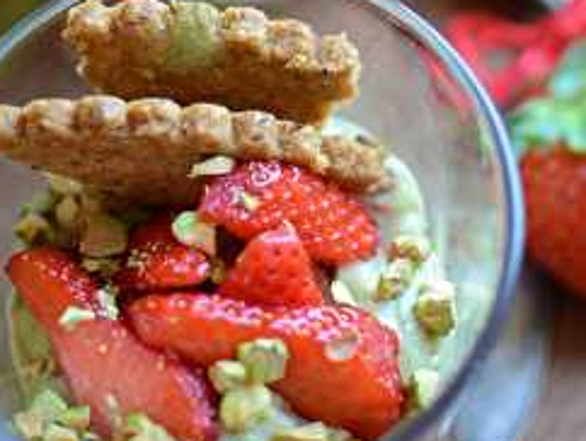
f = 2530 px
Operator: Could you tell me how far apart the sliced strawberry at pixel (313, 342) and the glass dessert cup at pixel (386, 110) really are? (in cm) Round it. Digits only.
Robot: 5
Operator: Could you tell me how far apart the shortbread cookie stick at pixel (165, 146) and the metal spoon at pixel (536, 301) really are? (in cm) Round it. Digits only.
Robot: 8
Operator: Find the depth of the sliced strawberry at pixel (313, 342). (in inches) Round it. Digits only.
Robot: 13
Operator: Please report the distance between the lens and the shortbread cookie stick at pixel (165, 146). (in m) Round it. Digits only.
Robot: 0.34
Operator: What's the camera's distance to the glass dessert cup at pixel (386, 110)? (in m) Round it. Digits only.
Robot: 0.37
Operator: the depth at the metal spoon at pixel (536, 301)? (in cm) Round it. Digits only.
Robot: 39
